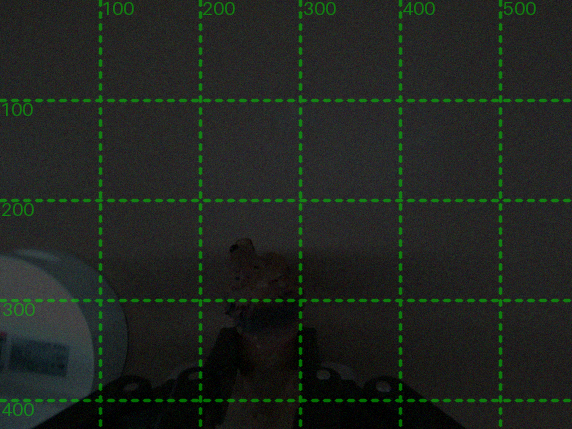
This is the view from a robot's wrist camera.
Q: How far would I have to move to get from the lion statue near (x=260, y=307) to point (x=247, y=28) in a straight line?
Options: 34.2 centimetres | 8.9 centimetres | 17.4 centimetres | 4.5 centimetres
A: 17.4 centimetres
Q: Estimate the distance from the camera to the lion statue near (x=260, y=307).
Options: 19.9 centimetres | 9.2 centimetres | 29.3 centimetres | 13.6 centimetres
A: 13.6 centimetres
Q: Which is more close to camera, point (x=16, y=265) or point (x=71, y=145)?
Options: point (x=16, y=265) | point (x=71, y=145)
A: point (x=16, y=265)
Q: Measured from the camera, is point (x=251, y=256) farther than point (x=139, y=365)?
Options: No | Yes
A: No
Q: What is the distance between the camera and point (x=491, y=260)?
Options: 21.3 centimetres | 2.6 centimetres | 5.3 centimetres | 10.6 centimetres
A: 21.3 centimetres
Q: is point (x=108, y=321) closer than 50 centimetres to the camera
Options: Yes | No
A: Yes
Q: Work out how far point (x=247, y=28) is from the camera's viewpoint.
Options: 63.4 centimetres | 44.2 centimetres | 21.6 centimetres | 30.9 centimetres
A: 21.6 centimetres
